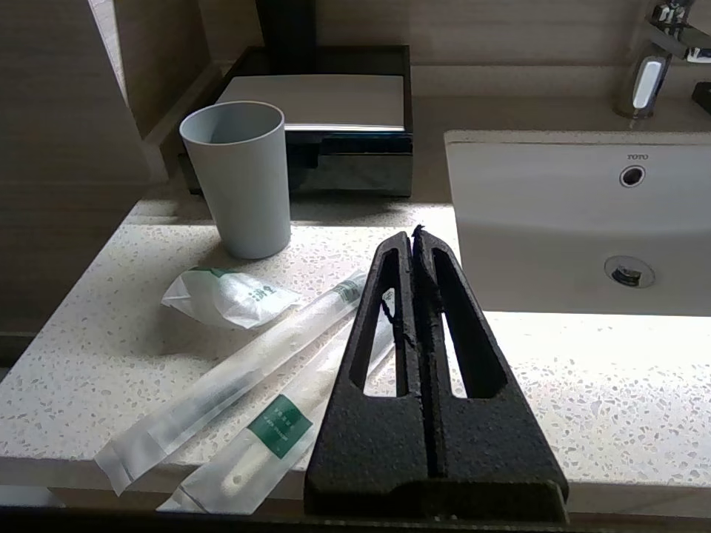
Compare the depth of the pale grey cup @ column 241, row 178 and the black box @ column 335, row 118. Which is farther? The black box.
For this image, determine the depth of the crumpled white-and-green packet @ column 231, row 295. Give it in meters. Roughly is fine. 0.34 m.
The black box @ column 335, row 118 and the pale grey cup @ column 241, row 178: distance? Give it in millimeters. 144 mm.
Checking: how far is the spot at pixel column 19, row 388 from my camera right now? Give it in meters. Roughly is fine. 0.33 m.
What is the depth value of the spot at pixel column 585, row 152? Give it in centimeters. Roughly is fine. 58 cm.
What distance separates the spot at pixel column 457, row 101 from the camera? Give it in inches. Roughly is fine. 25 in.
